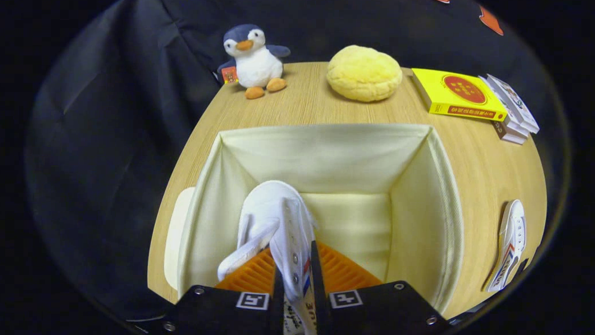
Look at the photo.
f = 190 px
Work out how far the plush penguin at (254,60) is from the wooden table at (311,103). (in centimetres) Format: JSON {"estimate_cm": 18.4}
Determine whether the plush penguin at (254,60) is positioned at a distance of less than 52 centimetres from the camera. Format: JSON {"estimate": true}
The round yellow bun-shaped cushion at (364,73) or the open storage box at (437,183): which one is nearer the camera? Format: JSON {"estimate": "open storage box"}
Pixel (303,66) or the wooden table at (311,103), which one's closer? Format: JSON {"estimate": "wooden table at (311,103)"}
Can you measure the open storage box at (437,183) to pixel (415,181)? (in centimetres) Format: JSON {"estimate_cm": 4.7}
